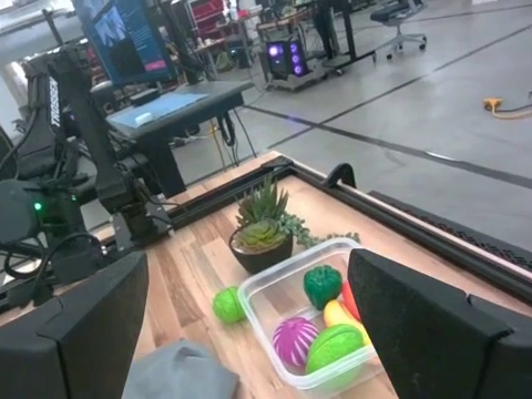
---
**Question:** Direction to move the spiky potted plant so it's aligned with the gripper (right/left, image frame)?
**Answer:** left

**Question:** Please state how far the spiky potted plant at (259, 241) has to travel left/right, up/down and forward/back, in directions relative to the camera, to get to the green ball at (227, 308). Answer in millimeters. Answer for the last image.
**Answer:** left: 48, then down: 87, then back: 38

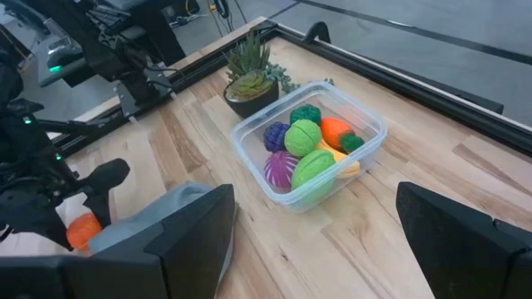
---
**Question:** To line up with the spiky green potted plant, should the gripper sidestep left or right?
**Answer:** left

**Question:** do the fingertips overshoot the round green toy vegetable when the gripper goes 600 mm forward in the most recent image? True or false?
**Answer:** True.

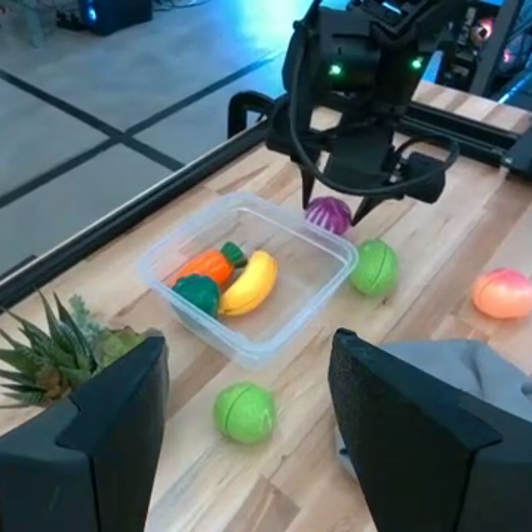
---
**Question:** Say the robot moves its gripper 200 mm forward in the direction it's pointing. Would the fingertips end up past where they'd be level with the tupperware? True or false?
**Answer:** False.

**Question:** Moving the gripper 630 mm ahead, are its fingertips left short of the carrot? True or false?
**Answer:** False.

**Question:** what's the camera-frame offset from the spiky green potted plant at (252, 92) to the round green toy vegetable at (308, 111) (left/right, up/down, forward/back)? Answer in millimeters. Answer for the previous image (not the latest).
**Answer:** right: 89, then down: 39, then back: 55

